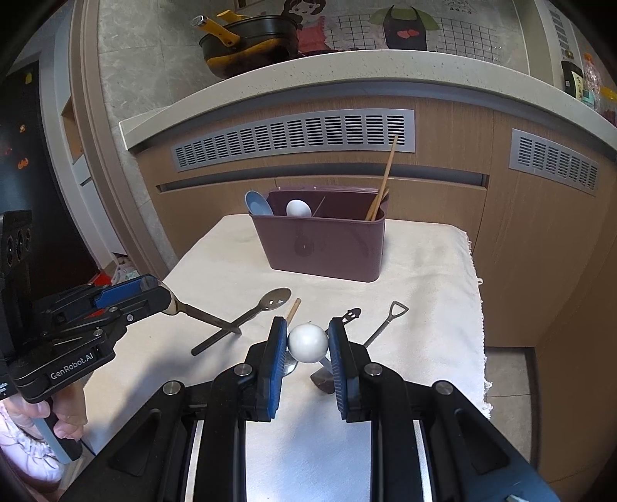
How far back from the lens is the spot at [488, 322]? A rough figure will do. roughly 48 cm
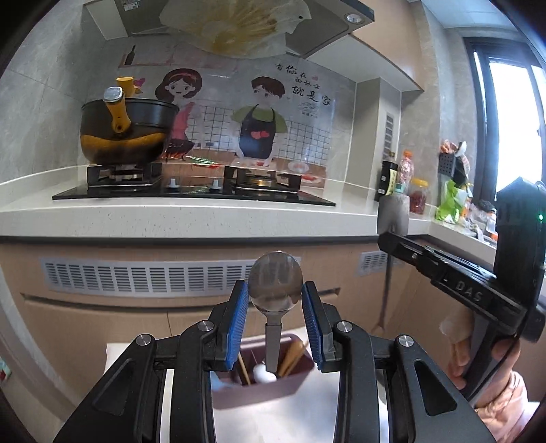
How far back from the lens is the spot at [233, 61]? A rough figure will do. roughly 68 cm
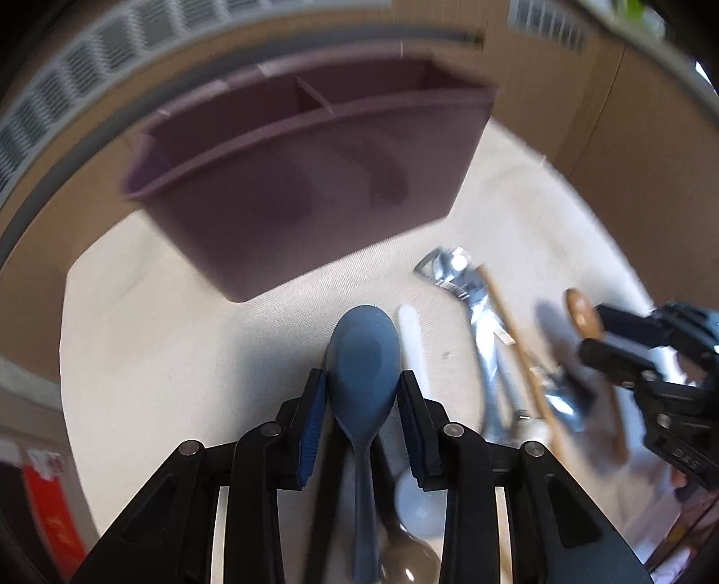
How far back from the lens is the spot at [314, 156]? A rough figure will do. roughly 9 cm
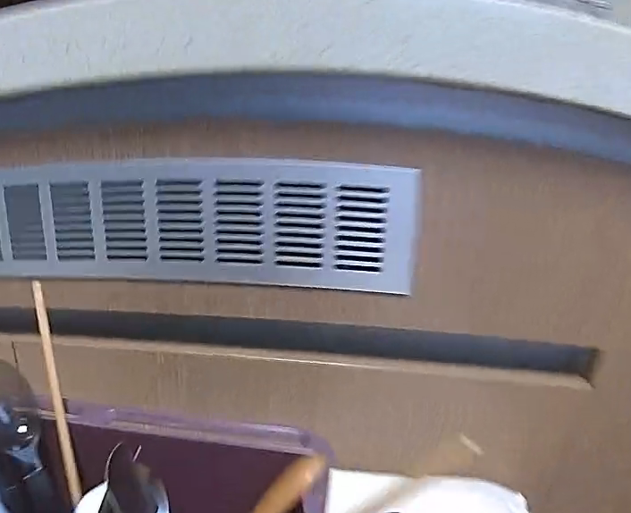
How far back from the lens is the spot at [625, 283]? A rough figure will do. roughly 31 cm
